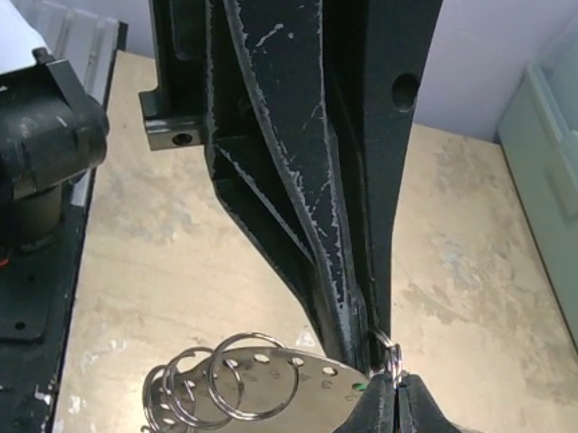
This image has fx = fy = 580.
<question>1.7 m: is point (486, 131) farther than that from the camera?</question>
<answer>No.</answer>
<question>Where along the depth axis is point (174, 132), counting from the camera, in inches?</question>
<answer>~7.5 in.</answer>
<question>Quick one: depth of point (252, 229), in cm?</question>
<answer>~18.8 cm.</answer>
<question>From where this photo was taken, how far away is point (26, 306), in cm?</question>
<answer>~44.8 cm.</answer>
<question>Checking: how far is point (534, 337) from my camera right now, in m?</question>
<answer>~0.579 m.</answer>
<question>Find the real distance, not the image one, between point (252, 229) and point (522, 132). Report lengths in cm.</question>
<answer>~64.4 cm.</answer>
